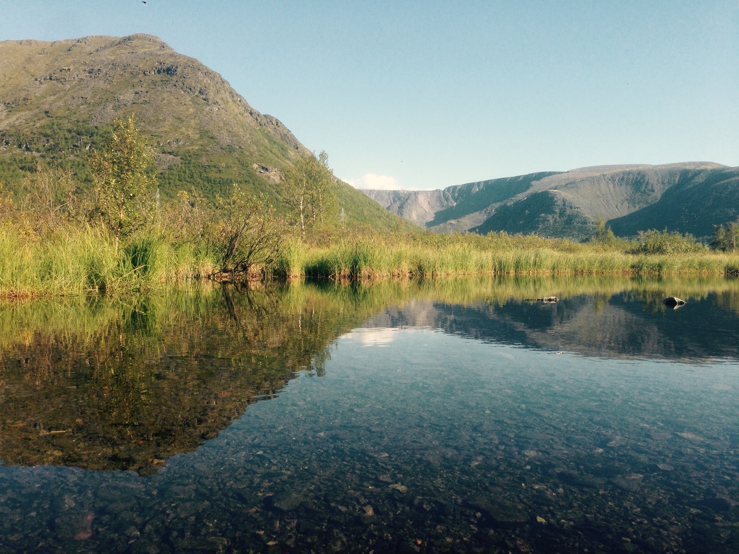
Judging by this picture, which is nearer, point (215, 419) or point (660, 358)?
point (215, 419)

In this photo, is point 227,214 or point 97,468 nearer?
point 97,468

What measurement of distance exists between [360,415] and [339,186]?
59867mm

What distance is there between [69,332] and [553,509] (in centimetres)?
823

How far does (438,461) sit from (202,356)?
14.0 feet

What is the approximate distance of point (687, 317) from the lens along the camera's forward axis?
465 inches

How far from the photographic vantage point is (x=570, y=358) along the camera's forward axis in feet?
22.5

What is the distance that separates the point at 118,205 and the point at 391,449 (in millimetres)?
17386

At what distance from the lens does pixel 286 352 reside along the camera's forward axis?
6.93 meters

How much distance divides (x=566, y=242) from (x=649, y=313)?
39.3 m

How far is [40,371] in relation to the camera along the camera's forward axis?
18.1ft

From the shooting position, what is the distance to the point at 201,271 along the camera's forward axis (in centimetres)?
2031

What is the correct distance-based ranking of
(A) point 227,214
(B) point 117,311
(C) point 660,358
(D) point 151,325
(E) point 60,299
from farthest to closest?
1. (A) point 227,214
2. (E) point 60,299
3. (B) point 117,311
4. (D) point 151,325
5. (C) point 660,358

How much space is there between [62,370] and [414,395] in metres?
4.34

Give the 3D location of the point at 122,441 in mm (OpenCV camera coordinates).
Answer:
(-1958, 1302, 3578)

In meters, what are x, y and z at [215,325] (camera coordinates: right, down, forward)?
(-3.17, 0.99, 9.27)

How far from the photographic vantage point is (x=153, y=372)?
554 centimetres

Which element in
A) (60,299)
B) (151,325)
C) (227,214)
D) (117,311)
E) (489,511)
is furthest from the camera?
(227,214)

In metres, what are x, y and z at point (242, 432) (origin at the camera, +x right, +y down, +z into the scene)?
(-1.08, 1.32, 3.82)

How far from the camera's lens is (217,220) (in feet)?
72.9

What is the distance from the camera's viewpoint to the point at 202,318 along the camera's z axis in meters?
10.1

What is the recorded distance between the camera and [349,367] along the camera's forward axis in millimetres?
6098

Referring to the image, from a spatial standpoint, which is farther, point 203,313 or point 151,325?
point 203,313
